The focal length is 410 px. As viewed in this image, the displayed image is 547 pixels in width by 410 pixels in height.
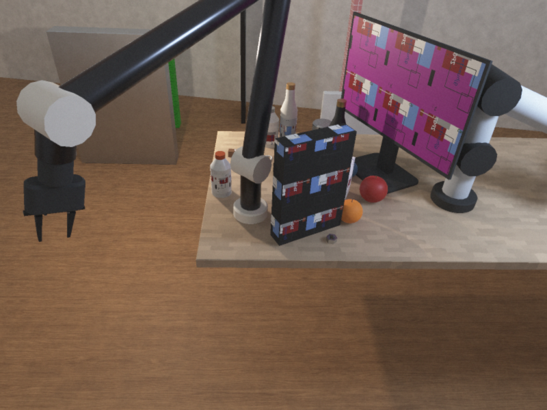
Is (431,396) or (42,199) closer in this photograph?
(42,199)

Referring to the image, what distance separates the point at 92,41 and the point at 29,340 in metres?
1.58

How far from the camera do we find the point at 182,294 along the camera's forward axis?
1.88m

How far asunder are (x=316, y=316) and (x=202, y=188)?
114.1 centimetres

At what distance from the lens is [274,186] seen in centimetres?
102.0

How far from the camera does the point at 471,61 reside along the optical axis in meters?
0.99

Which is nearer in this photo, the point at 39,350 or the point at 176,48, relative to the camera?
the point at 176,48

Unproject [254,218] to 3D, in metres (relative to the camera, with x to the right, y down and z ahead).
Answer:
(-0.054, 0.037, 1.143)

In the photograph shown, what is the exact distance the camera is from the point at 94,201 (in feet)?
7.93

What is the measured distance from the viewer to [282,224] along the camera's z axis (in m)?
1.05

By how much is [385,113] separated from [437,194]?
0.30m

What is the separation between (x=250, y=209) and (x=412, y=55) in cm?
62.1

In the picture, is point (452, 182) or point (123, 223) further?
point (123, 223)

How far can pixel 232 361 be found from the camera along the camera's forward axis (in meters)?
1.62

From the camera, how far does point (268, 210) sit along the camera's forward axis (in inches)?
47.72

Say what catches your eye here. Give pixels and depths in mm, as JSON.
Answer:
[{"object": "bottle", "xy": [221, 175], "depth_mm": 1207}, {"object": "monitor", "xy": [409, 98], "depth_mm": 1193}, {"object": "box", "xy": [310, 181], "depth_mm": 1013}]

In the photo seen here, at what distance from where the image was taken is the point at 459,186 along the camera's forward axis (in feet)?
3.98

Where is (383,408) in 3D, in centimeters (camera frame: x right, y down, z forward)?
(40.0, 73.6, 149.4)
